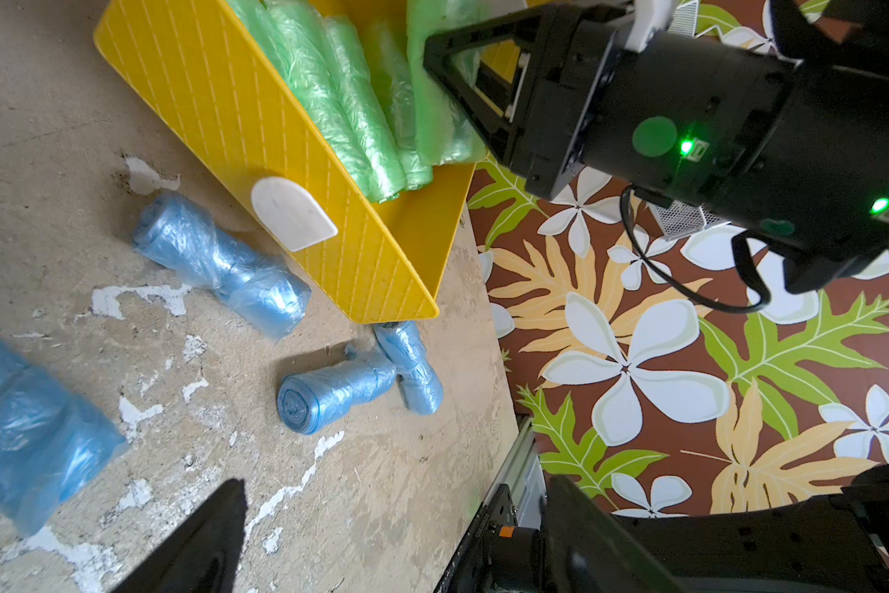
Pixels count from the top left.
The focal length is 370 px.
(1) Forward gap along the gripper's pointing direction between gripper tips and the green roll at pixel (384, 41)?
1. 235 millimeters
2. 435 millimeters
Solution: 1
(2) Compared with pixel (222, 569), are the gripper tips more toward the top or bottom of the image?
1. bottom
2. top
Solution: 2
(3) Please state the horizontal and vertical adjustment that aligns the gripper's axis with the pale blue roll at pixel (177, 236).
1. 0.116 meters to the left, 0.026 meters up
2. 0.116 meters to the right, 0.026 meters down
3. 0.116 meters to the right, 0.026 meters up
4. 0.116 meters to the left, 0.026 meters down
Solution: 1
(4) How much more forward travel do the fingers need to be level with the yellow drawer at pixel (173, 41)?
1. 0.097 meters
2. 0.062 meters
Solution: 1
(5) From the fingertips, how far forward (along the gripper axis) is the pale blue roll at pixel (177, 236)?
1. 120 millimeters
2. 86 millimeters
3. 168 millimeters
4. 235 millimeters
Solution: 1
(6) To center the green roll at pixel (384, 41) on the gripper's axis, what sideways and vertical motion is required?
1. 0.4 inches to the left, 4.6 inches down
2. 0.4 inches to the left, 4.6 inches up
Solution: 2
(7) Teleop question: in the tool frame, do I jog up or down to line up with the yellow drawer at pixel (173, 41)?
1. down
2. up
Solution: 2
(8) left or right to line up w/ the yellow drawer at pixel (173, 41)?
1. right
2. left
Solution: 2
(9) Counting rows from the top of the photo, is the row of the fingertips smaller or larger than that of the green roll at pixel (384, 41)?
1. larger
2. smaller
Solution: 1
